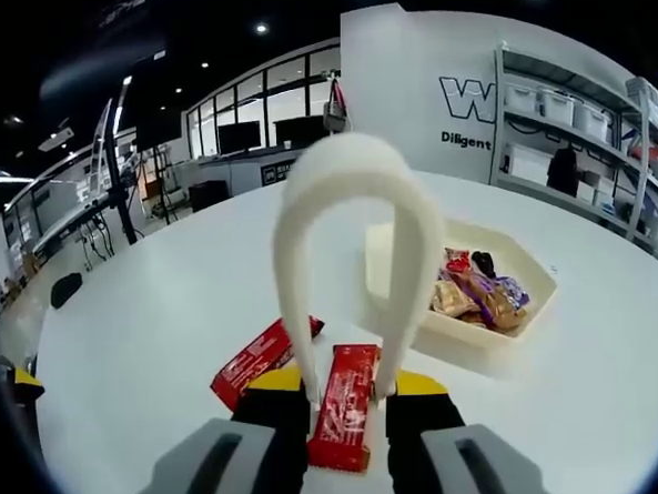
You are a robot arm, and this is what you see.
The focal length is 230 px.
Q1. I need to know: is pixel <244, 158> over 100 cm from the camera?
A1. Yes

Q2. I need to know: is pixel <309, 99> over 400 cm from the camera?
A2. No

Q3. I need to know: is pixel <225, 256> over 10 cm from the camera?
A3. Yes

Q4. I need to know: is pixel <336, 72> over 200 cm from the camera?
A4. Yes

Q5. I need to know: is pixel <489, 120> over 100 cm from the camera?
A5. Yes

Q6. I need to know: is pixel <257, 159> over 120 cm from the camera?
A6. Yes

